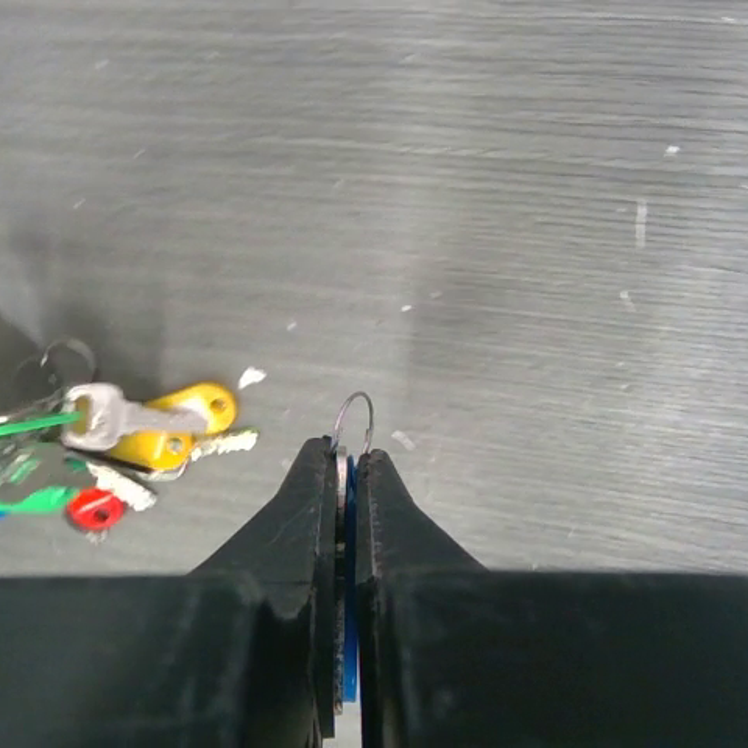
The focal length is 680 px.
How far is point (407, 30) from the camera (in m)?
0.229
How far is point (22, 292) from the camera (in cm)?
27.8
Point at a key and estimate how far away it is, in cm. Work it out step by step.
Position in the image: (117, 419)
Opposite edges: (84, 417), (206, 417)
Apparent size = 206 - 84 = 122 px
True size ≈ 4.4 cm
Depth = focal length · true size / apparent size = 680 · 4.4 / 122 = 24.5 cm
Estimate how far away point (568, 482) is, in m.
0.250
